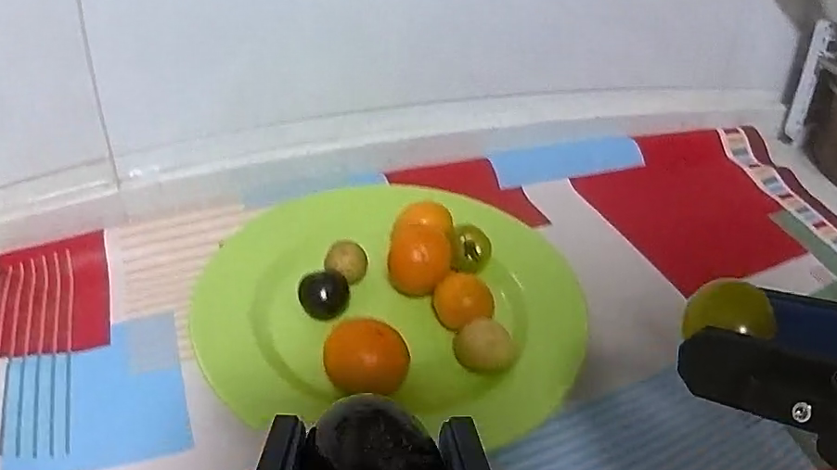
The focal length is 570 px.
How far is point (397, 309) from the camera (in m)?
0.32
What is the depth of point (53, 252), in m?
0.34
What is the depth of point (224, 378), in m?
0.27
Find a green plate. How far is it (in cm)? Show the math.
Position in the image: (257, 347)
Edge pixels: (192, 293), (586, 329)
Apparent size = √((586 − 192)² + (329 − 293)²) = 396 px
Physical size ≈ 21.8 cm
Distance = focal length × physical size / apparent size = 570 × 21.8 / 396 = 31.4 cm
